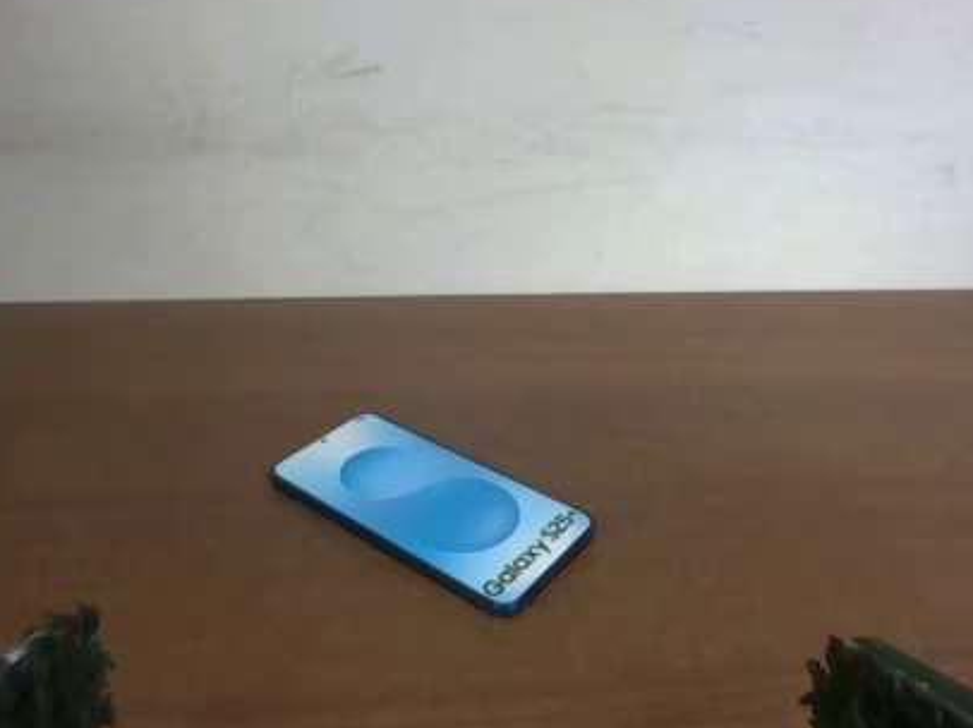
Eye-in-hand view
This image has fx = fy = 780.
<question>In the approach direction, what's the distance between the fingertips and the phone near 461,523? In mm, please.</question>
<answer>239 mm.</answer>
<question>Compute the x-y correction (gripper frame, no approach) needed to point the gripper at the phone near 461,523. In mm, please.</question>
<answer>6 mm to the left; 147 mm down.</answer>
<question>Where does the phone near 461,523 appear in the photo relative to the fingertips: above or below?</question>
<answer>Above.</answer>
